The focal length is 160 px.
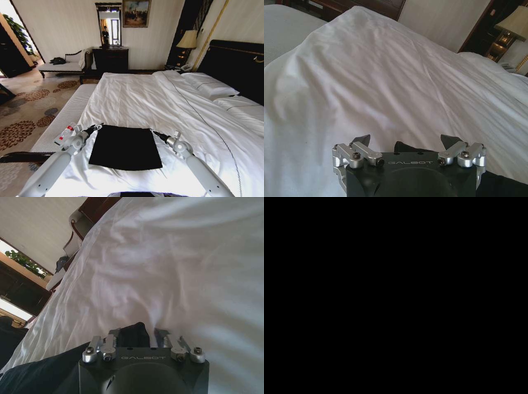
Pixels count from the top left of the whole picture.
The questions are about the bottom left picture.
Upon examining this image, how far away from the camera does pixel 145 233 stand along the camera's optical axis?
43.1 centimetres

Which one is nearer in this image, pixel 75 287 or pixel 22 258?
pixel 75 287

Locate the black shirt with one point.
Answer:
(133, 334)

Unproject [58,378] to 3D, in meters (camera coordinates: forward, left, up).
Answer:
(0.272, 0.123, -0.140)

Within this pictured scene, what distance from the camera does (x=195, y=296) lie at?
19.4cm

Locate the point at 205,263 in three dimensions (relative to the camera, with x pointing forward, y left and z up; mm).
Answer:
(217, -101, 45)

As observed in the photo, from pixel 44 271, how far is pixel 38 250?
1254 mm

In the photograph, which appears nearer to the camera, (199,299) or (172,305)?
(199,299)

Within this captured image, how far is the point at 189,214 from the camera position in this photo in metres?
0.33

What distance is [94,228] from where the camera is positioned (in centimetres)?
132.5

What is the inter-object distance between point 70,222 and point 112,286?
2.73 meters

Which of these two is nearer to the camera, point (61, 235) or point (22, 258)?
point (61, 235)

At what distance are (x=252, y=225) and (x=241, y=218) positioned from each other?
0.03 m

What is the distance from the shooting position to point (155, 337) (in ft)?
0.67

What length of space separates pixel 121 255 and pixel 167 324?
12.26 inches

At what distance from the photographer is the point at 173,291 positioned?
9.15 inches

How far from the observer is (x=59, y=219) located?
11.006 ft

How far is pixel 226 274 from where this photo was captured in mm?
179
